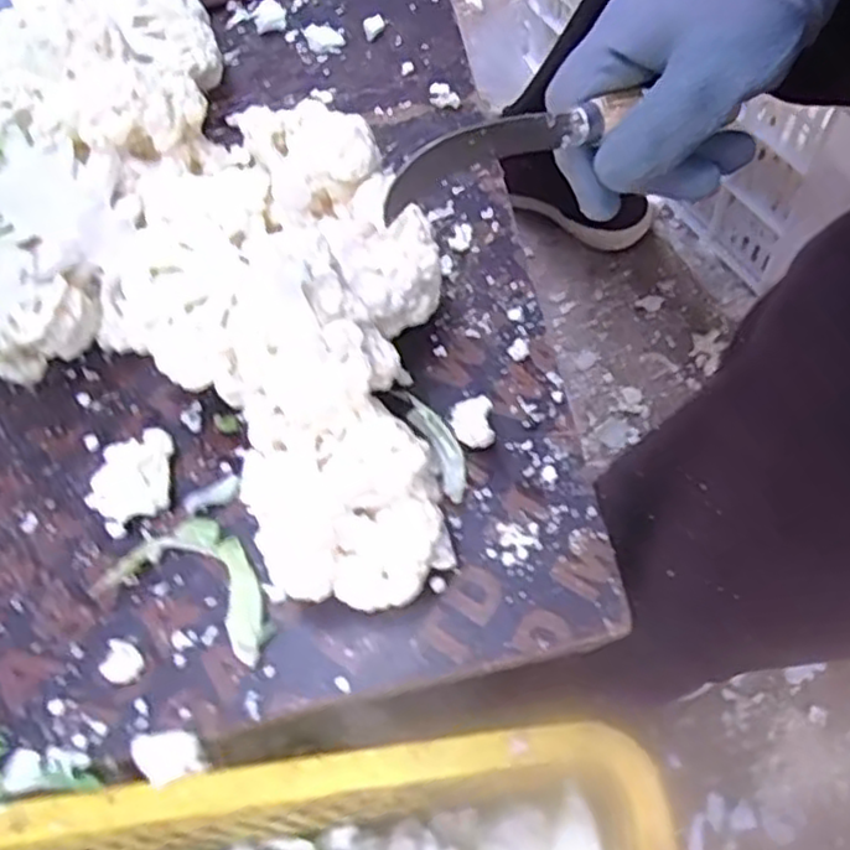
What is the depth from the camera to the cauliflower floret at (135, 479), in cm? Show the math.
Opposite edges: (159, 428), (119, 530)
True span across the view ≈ 6.2 cm
Apparent span = √((159 − 119)² + (530 − 428)²) = 110 px
Focal length ≈ 830 px
Distance = focal length × true span / apparent span = 830 × 6.2 / 110 = 46.8 cm
